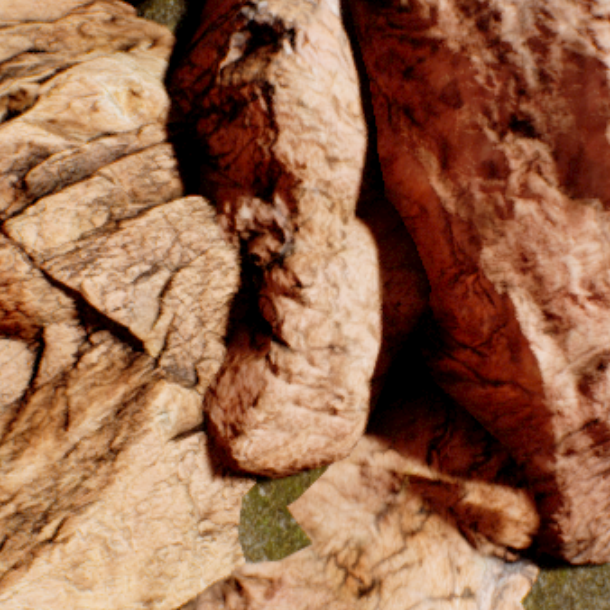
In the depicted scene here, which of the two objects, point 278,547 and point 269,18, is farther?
point 278,547

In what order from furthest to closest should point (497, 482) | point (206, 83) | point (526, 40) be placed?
point (206, 83), point (497, 482), point (526, 40)

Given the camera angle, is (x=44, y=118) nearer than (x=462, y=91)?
No

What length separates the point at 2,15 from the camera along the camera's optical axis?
21.1 ft

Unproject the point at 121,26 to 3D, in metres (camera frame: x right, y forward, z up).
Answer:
(-1.90, 6.65, 3.00)

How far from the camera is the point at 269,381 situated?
224 inches

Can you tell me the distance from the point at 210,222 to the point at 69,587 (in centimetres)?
361

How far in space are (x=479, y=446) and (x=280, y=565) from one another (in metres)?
2.38

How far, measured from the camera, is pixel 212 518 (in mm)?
5994

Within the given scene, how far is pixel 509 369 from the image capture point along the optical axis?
5348 millimetres

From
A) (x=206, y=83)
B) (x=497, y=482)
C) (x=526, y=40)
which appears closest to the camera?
(x=526, y=40)

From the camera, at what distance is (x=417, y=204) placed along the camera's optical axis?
19.0ft

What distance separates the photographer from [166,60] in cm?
657

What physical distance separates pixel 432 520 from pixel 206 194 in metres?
4.20

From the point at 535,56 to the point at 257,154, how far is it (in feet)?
9.09

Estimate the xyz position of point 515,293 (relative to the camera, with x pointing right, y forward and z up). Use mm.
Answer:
(1981, 5137, 106)

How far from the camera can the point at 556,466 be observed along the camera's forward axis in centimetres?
528

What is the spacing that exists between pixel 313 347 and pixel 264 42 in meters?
3.00

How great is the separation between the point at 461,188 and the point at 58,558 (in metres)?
4.94

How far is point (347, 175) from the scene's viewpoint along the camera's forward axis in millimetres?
5964

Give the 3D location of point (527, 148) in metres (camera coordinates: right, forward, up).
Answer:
(2.10, 5.14, 1.45)

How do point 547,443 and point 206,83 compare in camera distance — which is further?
point 206,83

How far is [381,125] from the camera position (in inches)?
236
